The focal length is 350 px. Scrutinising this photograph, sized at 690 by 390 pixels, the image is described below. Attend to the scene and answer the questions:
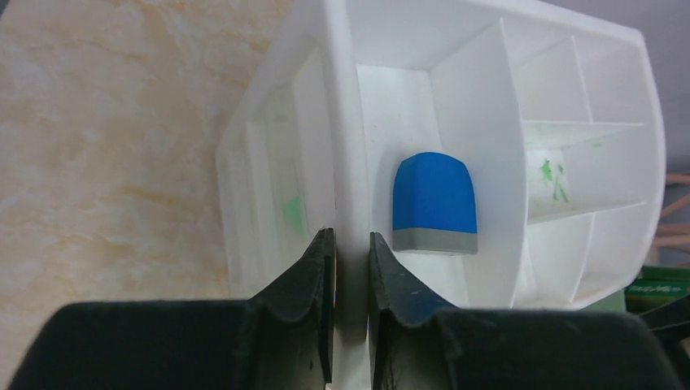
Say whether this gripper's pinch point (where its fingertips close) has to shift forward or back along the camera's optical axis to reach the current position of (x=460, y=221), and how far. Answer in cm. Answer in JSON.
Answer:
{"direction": "forward", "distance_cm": 2.6}

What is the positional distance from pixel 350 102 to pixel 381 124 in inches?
2.96

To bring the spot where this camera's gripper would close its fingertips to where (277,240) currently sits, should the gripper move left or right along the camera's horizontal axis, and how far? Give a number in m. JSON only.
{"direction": "left", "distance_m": 0.042}

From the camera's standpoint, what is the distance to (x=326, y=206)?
0.14 meters

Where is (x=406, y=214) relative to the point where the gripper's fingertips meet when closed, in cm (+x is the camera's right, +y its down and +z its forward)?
(2.7, -1.0, 2.1)

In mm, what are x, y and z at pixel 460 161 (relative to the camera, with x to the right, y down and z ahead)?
(58, -18, 186)

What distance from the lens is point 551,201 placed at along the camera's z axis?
23.8 centimetres

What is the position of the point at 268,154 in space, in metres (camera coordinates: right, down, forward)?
(-0.047, -0.023, 0.202)

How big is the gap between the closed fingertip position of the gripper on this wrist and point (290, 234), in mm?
45

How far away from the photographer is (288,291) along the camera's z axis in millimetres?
83

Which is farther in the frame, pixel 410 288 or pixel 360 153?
pixel 360 153

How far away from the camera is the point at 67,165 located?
29.0 centimetres

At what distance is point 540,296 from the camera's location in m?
0.25

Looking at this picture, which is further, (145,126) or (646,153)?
(145,126)

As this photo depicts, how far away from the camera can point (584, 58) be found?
0.22m

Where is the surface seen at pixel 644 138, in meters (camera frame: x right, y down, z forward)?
(0.183, -0.035, 0.216)

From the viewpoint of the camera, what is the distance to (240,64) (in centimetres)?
37.7

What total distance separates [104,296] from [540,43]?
36.9 centimetres

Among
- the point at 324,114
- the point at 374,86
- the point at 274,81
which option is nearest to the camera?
the point at 324,114

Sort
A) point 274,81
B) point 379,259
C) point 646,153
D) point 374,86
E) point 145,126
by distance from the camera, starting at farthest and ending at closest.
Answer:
point 145,126 → point 646,153 → point 374,86 → point 274,81 → point 379,259

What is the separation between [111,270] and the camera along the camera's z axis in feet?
0.96

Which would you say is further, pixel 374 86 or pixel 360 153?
pixel 374 86

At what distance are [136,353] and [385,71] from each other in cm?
19.1

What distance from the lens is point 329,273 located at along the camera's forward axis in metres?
0.10

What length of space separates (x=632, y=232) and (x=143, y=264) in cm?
37.1

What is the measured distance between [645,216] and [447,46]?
0.534 feet

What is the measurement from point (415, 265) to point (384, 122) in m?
0.08
